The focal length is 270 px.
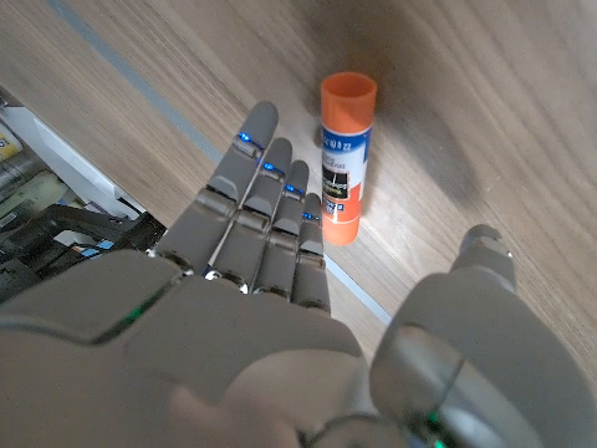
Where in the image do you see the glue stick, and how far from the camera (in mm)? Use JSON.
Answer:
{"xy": [345, 157], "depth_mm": 137}

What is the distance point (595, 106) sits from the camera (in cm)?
9.5

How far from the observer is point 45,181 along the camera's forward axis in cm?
84.6

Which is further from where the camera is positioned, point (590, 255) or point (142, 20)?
point (142, 20)

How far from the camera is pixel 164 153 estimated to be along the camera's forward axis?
0.301m

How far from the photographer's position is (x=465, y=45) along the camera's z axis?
0.350ft

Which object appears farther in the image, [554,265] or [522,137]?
[554,265]

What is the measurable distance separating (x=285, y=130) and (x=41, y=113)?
1.338 ft

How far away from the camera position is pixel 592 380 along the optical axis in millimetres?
184

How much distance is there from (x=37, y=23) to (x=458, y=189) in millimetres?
365

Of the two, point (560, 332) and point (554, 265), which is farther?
point (560, 332)

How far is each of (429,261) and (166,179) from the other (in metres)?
0.299

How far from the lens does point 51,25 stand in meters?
0.257

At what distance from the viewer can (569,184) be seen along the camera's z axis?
0.381 feet

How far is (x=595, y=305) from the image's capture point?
14.6cm

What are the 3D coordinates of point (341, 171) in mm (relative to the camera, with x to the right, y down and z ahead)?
(23, -26, 143)

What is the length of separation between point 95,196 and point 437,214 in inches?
33.55

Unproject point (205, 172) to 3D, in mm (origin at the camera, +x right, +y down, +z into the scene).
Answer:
(-89, -47, 281)
